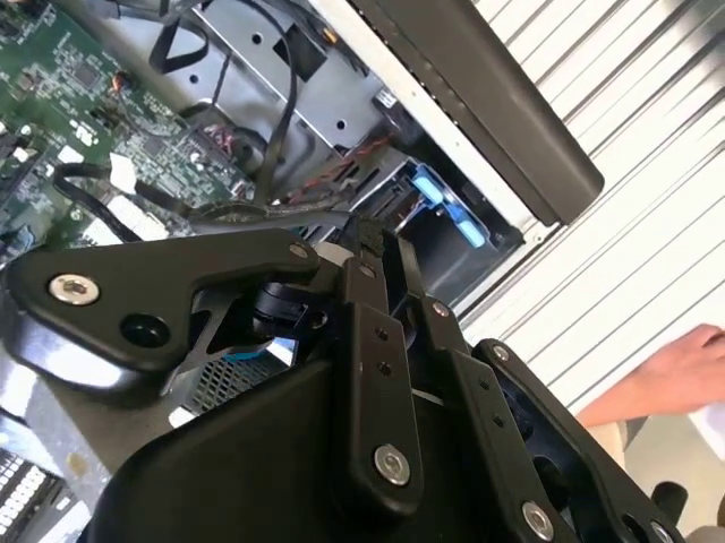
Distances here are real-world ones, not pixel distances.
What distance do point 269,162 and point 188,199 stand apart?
0.11 metres

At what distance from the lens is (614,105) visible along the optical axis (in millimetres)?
364

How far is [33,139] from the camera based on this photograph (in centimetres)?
30.5

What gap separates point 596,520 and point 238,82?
32.5 centimetres

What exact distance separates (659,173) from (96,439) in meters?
0.45

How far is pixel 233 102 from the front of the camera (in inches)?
12.68

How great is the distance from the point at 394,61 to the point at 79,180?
0.26 m

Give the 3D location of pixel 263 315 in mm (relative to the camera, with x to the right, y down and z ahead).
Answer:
(-23, 10, 105)

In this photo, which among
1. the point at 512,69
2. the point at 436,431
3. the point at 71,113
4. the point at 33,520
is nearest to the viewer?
the point at 436,431

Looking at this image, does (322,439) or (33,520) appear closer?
(322,439)

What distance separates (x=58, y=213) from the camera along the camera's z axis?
1.062ft

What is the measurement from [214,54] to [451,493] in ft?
1.06

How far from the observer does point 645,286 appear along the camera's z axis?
42.2 centimetres

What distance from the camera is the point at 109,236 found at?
1.069 ft

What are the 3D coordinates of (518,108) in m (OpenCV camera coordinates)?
(0.066, -0.069, 0.189)

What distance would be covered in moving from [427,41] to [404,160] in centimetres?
5.0

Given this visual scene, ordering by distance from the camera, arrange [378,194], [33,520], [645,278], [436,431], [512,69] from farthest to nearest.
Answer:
1. [645,278]
2. [33,520]
3. [378,194]
4. [512,69]
5. [436,431]

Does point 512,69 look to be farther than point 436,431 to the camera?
Yes

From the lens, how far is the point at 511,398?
0.11m

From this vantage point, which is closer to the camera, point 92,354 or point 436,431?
point 92,354

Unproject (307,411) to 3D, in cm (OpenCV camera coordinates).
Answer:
(-0.9, 2.4, 7.5)

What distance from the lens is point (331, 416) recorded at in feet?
0.25

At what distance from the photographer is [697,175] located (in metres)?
0.39
